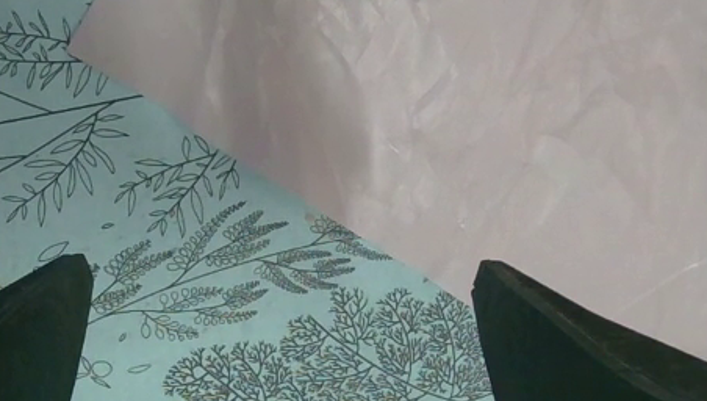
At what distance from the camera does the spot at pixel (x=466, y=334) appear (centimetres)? About 22 cm
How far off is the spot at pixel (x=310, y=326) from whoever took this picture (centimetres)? About 21 cm
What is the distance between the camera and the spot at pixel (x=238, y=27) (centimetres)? About 17 cm
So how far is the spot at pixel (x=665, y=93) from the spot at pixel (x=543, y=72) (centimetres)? About 4 cm
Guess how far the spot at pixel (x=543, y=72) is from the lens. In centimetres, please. About 20 cm
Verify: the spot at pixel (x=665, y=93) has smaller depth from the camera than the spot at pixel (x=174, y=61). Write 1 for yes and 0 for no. 0
